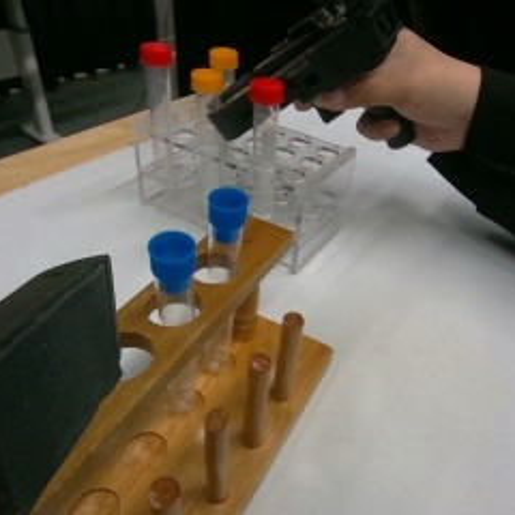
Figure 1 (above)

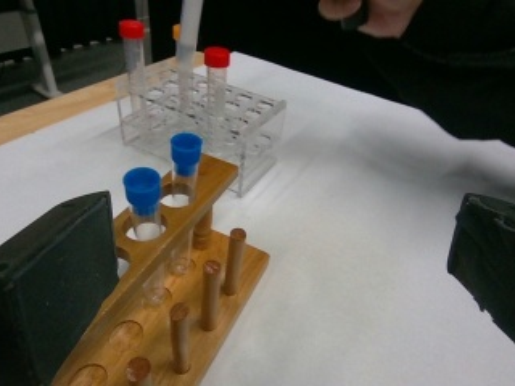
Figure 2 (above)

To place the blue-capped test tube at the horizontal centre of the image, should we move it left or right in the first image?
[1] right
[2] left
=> 1
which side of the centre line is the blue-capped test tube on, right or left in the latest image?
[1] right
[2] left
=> 2
